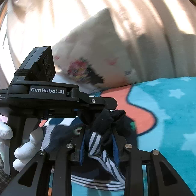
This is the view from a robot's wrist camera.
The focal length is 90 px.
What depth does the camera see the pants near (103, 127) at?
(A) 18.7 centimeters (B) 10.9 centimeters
B
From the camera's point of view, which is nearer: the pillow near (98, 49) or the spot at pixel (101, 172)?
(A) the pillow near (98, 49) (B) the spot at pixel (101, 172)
B
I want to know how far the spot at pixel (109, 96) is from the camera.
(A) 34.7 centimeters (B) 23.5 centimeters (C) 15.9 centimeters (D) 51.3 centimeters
A
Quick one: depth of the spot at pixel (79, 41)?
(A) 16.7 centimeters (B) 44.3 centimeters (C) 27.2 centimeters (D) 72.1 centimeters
C
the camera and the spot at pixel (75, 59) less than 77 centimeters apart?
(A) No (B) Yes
B
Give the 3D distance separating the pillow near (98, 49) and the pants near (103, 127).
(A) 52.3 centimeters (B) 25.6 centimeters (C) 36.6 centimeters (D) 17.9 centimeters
B
